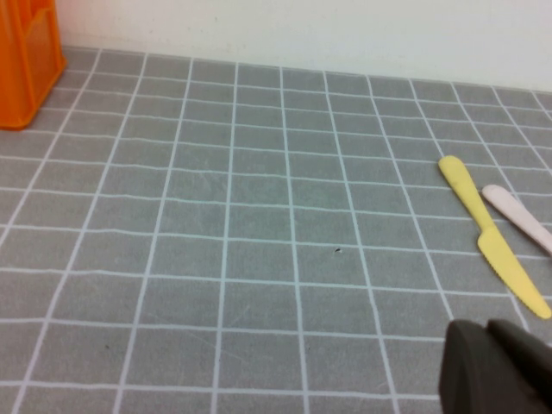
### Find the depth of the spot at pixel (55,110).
Its depth is about 46.0 cm.

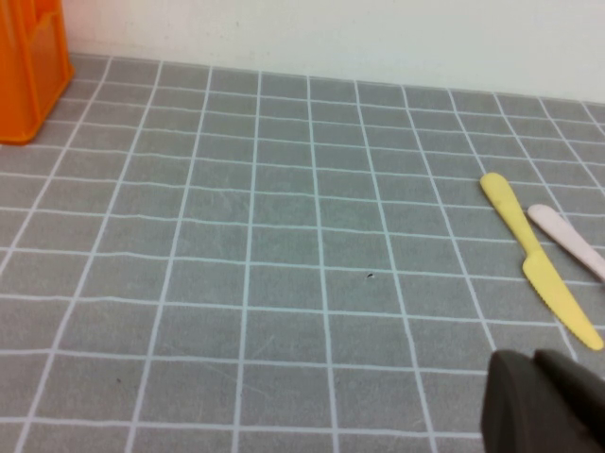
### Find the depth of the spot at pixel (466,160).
Its depth is about 49.3 cm.

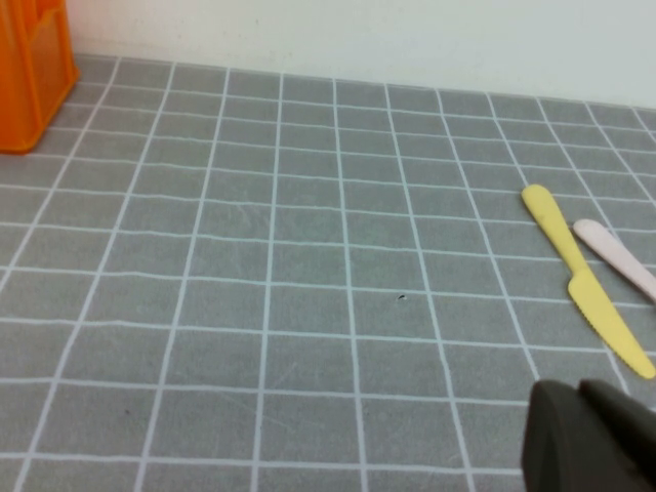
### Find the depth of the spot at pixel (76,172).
Its depth is about 42.8 cm.

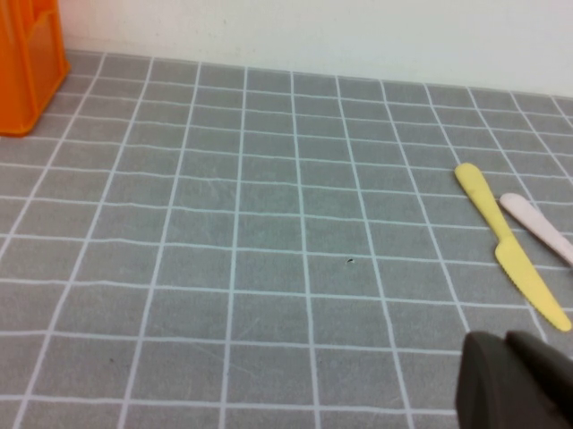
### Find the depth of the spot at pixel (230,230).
Its depth is about 38.9 cm.

